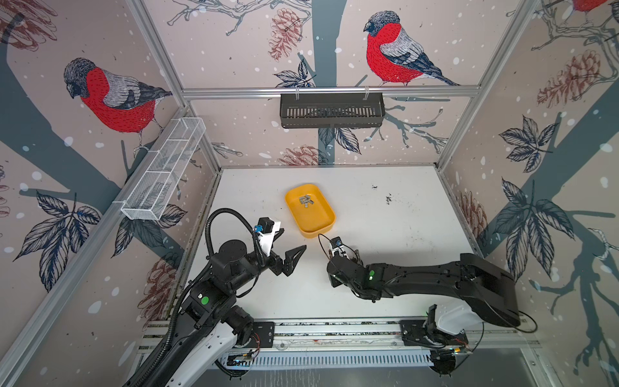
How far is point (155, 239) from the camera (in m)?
0.825
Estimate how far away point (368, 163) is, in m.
1.262
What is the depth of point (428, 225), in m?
1.001
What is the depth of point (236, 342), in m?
0.638
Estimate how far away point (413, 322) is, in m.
0.763
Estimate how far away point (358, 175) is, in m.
1.218
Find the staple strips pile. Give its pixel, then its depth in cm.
(306, 199), 109.4 cm
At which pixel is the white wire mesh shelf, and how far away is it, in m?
(147, 200), 0.711 m
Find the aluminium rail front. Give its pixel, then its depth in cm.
(370, 336), 75.9 cm
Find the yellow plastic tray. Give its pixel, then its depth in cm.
(314, 217), 103.5 cm
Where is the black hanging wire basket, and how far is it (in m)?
(367, 110), 0.952 m
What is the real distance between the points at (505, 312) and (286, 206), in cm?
77.8
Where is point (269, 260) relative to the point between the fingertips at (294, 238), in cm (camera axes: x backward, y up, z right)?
8.6, -3.6, -5.5
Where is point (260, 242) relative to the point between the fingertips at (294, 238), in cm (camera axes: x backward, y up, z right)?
10.3, 1.4, -7.3
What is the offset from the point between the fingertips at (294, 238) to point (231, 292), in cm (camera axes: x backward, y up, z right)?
16.1, -8.0, -12.1
